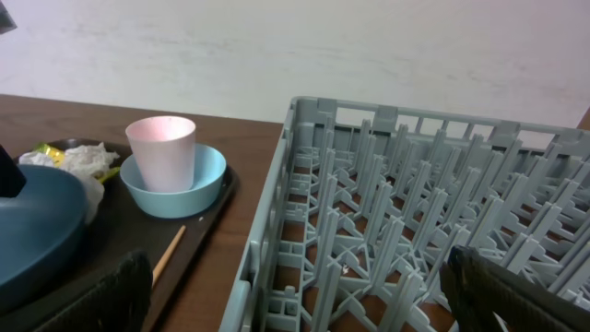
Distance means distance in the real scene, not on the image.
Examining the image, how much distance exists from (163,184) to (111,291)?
0.286m

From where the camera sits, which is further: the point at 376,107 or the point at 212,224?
the point at 376,107

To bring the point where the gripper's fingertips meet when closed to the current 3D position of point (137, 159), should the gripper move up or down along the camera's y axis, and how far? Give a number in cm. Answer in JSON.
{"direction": "up", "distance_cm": 4.1}

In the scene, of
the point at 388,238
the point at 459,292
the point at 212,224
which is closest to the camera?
the point at 459,292

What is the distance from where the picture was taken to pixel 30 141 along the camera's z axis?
465 mm

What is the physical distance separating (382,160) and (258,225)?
19.0cm

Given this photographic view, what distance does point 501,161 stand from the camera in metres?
0.441

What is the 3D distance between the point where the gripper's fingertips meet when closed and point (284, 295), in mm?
180

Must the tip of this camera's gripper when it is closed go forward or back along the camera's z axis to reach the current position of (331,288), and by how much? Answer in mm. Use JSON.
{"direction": "forward", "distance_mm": 109}

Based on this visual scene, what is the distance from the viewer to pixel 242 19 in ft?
1.734

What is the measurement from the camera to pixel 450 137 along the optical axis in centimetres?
47.6

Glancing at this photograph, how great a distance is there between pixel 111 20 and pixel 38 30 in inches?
5.87

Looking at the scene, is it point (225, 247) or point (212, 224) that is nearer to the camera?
point (225, 247)

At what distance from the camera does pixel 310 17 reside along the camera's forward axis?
0.519 metres

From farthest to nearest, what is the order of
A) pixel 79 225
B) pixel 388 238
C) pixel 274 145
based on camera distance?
pixel 274 145, pixel 79 225, pixel 388 238

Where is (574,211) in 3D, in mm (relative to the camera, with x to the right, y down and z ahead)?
(386, 64, 405)

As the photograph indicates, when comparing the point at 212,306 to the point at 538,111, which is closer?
the point at 212,306

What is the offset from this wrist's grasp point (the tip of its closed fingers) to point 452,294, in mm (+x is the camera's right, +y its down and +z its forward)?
(50, 6, -2)

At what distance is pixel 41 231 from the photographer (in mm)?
295

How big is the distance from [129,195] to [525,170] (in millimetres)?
588

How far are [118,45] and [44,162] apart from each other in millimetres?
307

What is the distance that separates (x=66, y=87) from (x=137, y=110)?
15.6 cm

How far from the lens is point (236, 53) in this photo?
0.556 meters

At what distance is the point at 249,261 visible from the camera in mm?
181

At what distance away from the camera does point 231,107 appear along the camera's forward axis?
60.8cm

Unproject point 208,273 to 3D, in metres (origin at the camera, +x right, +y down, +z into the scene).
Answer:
(-0.079, 0.103, 0.283)

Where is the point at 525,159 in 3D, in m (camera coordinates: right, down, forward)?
(0.368, -0.009, 0.469)
